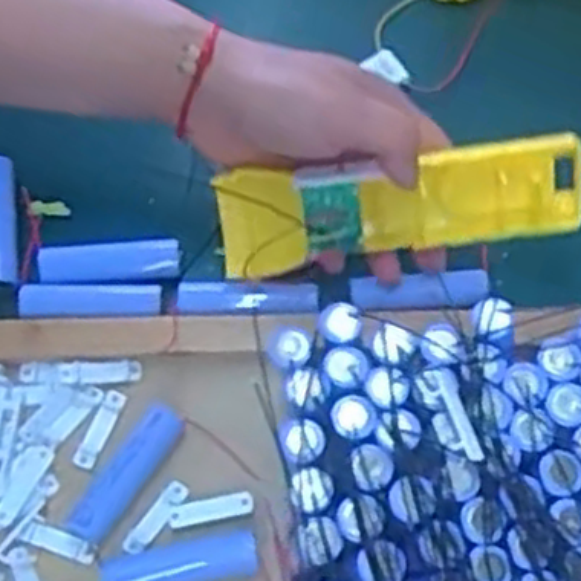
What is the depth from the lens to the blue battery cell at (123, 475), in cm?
46.4
